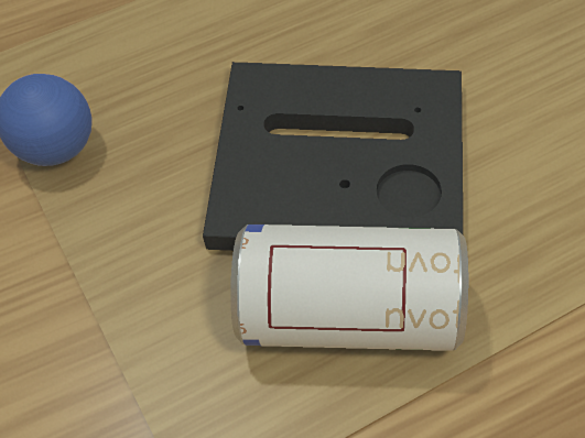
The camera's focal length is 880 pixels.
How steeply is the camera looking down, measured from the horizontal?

56°

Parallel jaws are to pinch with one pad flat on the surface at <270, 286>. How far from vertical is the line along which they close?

31°

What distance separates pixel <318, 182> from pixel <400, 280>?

12cm

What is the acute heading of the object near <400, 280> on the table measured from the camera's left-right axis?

4°

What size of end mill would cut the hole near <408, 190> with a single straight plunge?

4cm

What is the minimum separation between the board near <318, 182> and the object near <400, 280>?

1cm

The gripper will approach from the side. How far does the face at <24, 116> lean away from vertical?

54°

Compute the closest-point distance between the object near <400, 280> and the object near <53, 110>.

13cm

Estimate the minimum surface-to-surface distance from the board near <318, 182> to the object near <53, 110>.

8cm

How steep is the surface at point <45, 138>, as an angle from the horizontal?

65°

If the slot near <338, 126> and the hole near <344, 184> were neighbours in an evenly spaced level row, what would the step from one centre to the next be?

5cm

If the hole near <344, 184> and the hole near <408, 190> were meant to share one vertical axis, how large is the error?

4cm

